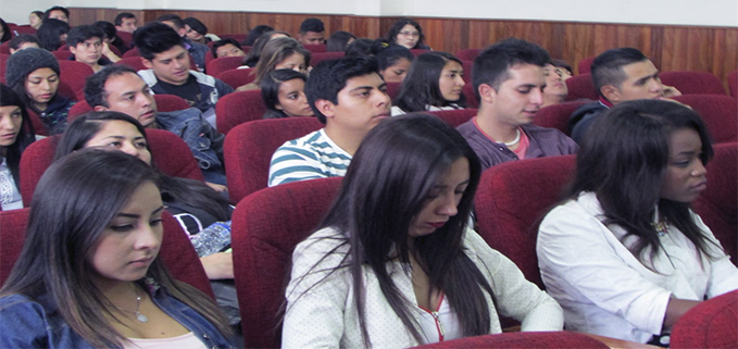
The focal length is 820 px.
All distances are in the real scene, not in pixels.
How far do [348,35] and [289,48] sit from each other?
2.17 meters

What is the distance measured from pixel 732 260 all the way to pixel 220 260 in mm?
1248

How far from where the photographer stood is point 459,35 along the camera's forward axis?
779 centimetres

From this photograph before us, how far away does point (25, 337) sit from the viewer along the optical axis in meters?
1.11

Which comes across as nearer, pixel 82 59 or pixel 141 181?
pixel 141 181

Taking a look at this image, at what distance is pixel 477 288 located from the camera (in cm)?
142

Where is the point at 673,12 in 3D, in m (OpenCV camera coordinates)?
(2.27, -1.21, 6.14)

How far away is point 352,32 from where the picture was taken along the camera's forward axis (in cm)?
855

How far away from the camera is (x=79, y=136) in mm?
2150

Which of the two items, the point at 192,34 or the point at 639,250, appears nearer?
the point at 639,250

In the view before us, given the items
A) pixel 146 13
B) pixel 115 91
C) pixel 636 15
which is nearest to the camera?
pixel 115 91

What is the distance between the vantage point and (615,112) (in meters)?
1.68

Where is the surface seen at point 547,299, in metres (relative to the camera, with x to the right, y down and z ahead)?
(0.34, 0.24, 1.56)

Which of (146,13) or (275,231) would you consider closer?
(275,231)

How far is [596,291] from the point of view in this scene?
160 cm

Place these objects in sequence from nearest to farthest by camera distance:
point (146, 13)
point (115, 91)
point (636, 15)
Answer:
point (115, 91) → point (636, 15) → point (146, 13)

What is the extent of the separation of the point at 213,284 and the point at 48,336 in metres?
0.63

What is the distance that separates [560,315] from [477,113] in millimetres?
1275

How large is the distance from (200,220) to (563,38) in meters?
5.44

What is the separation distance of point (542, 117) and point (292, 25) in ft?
22.3

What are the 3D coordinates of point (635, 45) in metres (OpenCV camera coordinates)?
(2.07, -1.01, 6.40)

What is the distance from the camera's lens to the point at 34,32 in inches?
346

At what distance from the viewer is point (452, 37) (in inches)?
309
